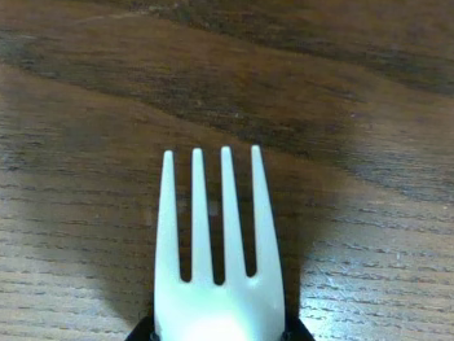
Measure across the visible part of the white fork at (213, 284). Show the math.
True span ≈ 2.6 cm
Edges: (155, 284), (282, 284)
Apparent span = 282 − 155 = 127 px
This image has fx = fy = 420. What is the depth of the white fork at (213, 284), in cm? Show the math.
Distance = focal length × true span ÷ apparent span = 420 × 2.6 ÷ 127 = 8.6 cm
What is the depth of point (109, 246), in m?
0.09
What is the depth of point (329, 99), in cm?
7.3
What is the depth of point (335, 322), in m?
0.10
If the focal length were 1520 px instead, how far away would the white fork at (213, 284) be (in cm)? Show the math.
Distance = focal length × true span ÷ apparent span = 1520 × 2.6 ÷ 127 = 31.1 cm
